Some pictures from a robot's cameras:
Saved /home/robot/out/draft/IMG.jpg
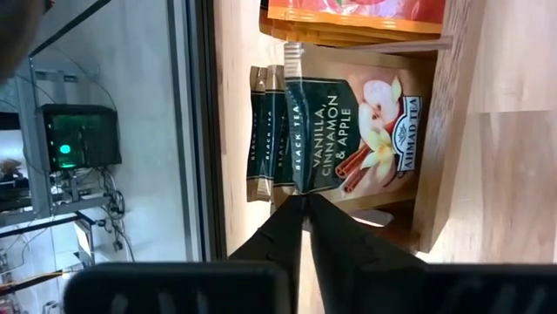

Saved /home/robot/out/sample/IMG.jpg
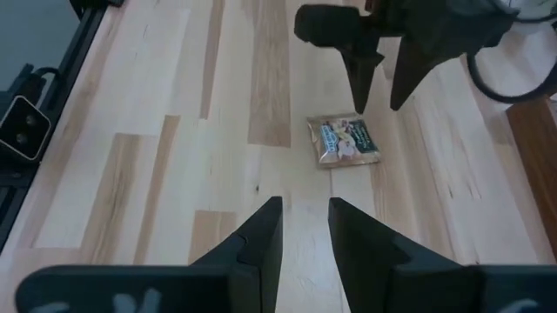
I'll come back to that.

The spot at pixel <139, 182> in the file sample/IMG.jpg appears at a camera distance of 25.9 centimetres.
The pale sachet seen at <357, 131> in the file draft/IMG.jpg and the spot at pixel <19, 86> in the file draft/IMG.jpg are 285.2 centimetres apart.
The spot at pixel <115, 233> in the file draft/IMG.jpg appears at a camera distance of 263.9 centimetres.
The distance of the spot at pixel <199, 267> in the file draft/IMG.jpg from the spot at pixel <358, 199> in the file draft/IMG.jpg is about 9.7 centimetres.
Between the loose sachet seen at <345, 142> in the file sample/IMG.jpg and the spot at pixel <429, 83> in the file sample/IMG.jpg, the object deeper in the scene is the spot at pixel <429, 83> in the file sample/IMG.jpg.
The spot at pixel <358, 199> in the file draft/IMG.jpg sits 12.2 centimetres from the camera.
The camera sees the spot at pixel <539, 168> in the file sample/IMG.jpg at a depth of 32.9 centimetres.
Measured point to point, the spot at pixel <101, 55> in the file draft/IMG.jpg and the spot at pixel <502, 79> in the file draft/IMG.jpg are 290.9 centimetres apart.
